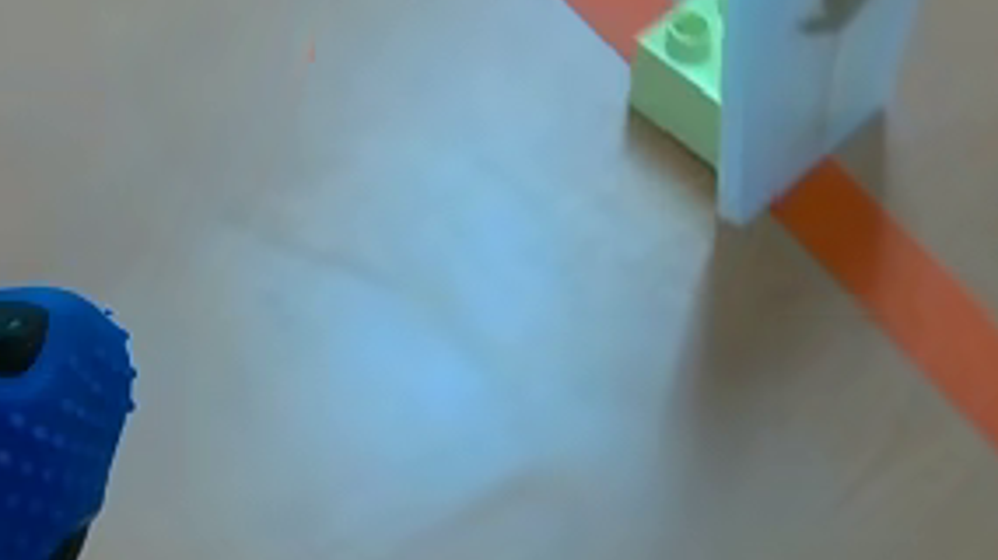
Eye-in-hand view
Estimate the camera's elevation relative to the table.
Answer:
about 22.0 centimeters
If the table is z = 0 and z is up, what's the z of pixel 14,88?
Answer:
about 0.0 centimeters
